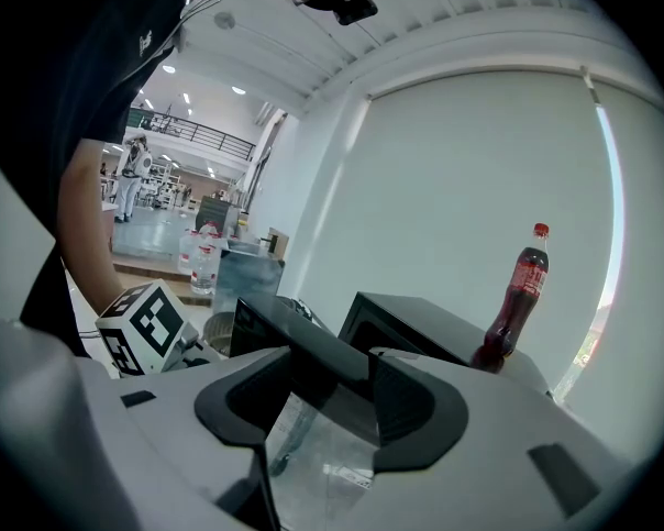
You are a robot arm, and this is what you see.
the surface at 197,217 camera depth: 1.88 metres
lens-to-surface at 279,118 distance: 4.43 metres
more distant of the surface at 227,145 / the surface at 303,205: the surface at 227,145
the surface at 303,205 to the surface at 316,166 dist: 0.34 metres
the surface at 211,130 camera distance: 3.98 metres
the surface at 389,311 z distance from camera: 0.24 metres
